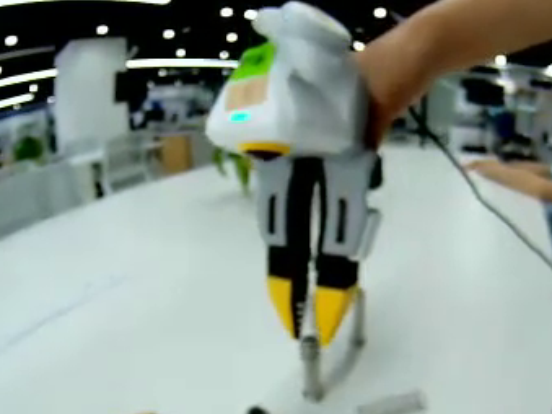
> Please give distance of the surface at column 512, row 142 from the bare pin at column 391, row 406. (in inches) Roughly is fine.
~189 inches
> Find the distance between the surface at column 365, row 238 and the camera. (in inches) Roughly is fine.
~8 inches
> Please report the distance between the lens and the bare pin at column 391, row 406. (in inches) Roughly is fine.
~9 inches
